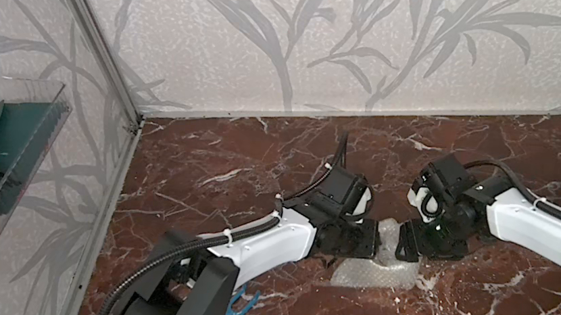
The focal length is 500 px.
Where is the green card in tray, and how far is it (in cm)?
(27, 135), 69.6 cm
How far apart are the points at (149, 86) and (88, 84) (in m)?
0.14
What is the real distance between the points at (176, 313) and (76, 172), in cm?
67.5
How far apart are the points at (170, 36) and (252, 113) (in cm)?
27.1
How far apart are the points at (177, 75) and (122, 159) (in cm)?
25.0
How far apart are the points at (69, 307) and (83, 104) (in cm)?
41.6
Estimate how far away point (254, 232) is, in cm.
59.2
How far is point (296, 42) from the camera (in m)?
1.11
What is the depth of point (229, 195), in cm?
108.2
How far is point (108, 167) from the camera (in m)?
1.17
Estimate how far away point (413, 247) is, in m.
0.81
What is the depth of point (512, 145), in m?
1.17
